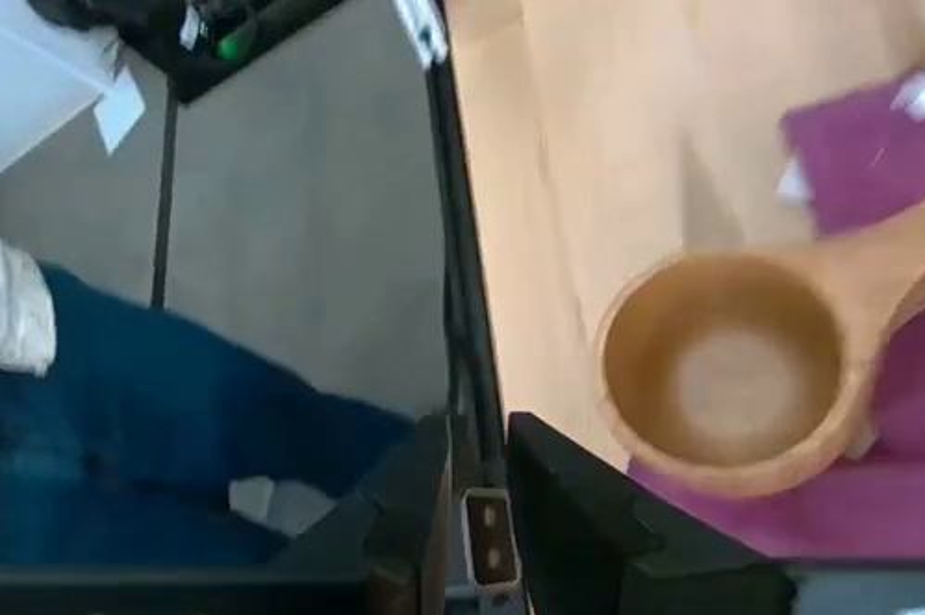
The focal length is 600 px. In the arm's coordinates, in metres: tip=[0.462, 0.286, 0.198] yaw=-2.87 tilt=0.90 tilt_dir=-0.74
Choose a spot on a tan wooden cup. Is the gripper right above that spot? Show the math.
Tan wooden cup: at (727, 371)
Where the gripper would land: (699, 510)
Error right in the image ≈ 0.021 m
Error up in the image ≈ 0.060 m
Image right, in the arm's axes = (cos(yaw), sin(yaw)) = (cos(-2.87), sin(-2.87)) = (-0.963, -0.268)
Image up, in the arm's axes = (-sin(yaw), cos(yaw)) = (0.268, -0.963)
Move = error right × image right + error up × image up = 0.021 × (-0.963, -0.268) + 0.060 × (0.268, -0.963) = (-0.004, -0.063) m
New position = tip + move = (0.462, 0.286) + (-0.004, -0.063) = (0.458, 0.223) m
Distance to move = √((-0.004)² + (-0.063)²) = 0.063 m
Lined up (within 0.02 m)? 0.063 ≥ 0.02, so no
